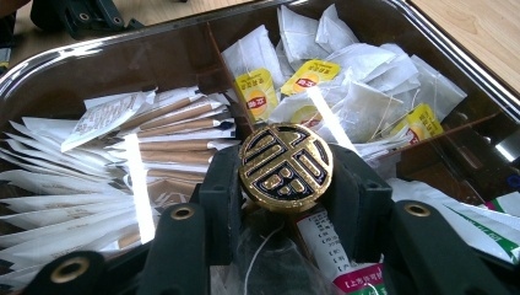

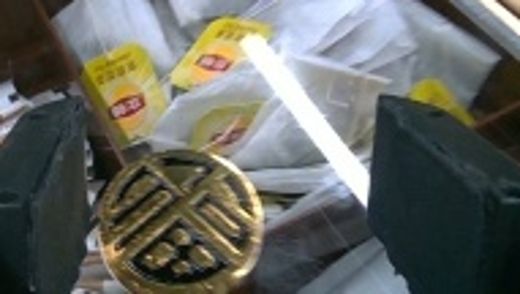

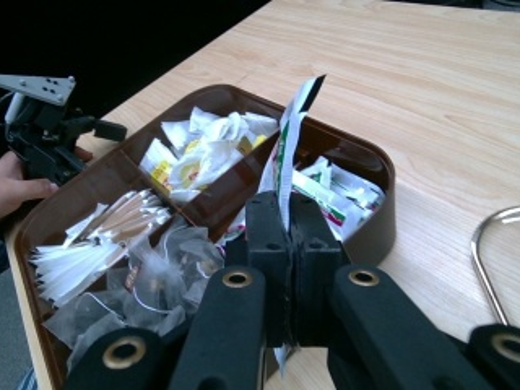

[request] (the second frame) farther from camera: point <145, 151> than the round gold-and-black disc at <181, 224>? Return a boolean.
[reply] True
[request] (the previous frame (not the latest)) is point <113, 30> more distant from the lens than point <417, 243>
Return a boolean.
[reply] True
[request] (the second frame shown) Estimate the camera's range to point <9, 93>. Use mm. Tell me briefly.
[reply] It's about 193 millimetres away.
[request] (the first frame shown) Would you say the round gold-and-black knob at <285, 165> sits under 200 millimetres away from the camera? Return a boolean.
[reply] True
